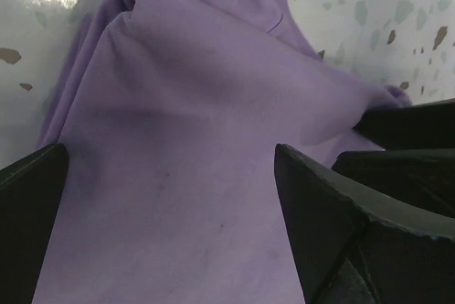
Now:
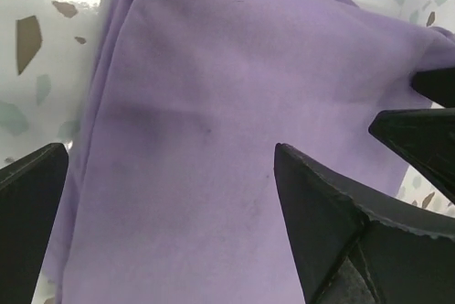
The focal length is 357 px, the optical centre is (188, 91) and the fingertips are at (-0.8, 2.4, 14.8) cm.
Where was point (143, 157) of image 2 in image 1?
[97, 202]
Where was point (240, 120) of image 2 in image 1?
[201, 167]
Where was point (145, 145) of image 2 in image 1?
[99, 191]
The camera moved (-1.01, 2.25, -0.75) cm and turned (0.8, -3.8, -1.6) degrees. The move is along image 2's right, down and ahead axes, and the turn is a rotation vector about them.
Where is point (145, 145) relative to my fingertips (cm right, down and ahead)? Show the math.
In image 1: (99, 191)
Lens distortion: small
With the camera's turn undone = (99, 191) rotated by (-0.8, 3.8, 1.6) degrees = (121, 193)
Shift in y = 193 - 145 = 48 px
Pixels from centre = 193 - 91 = 102 px
Depth = (focal length × move down - pixels from centre × move ahead) / shift = (357 × 2.25 - 102 × (-0.75)) / 48 = (803.25 - (-76.5)) / 48 = 879.75 / 48 = 18.3 cm
Right of the camera = (x - centre x) × depth / focal length = (145 - 188) × 18.3 / 357 = -2.2 cm
Down from the camera = (y - centre y) × depth / focal length = (145 - 91) × 18.3 / 357 = 2.8 cm
From the fingertips = (right, down, depth) - fingertips = (-2.2, 2.8, 18.3) - (-0.8, 2.4, 14.8) = (-1.4, 0.4, 3.5) cm
If I closed now, would that point be between the fingertips? no
